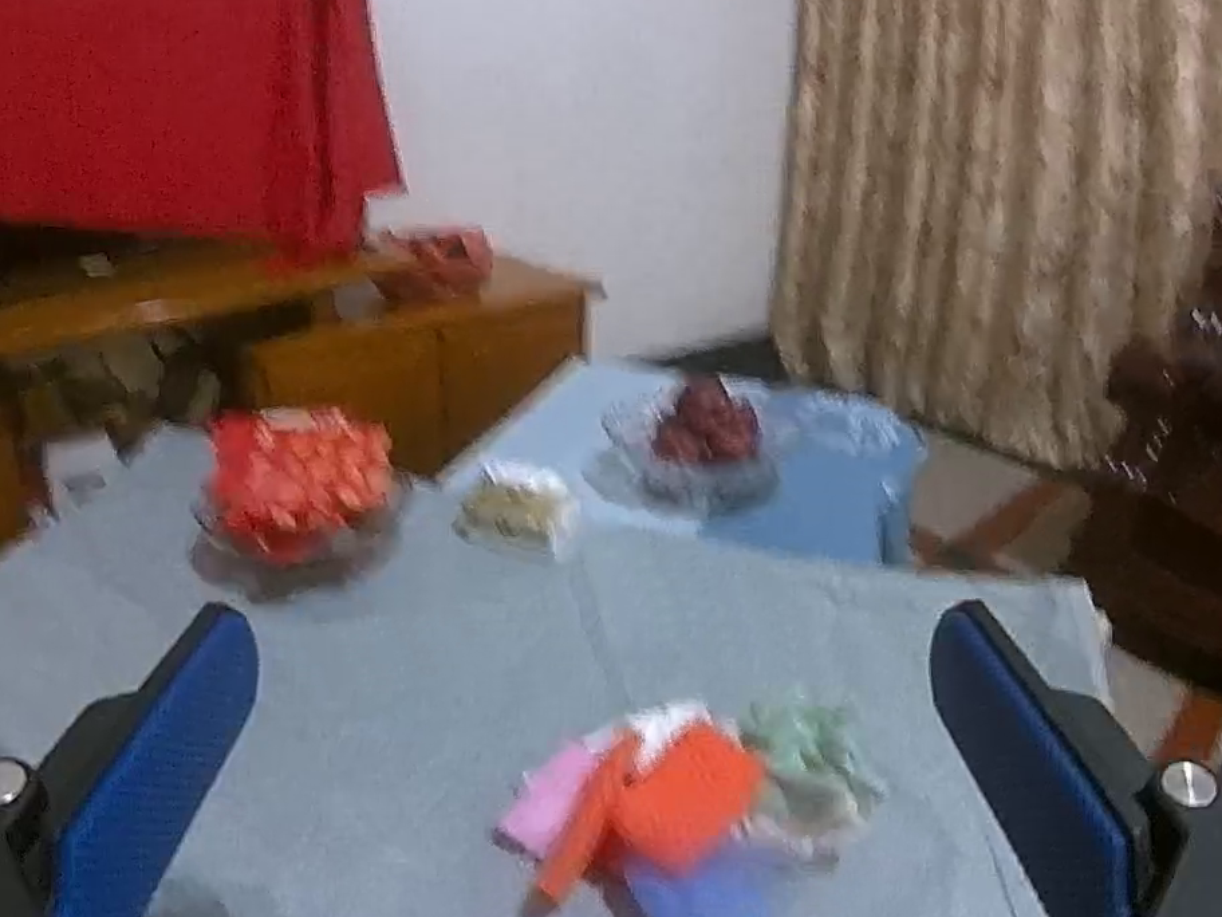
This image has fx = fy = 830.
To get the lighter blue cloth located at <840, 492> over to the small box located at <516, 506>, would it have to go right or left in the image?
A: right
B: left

B

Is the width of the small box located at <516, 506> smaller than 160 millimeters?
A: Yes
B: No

A

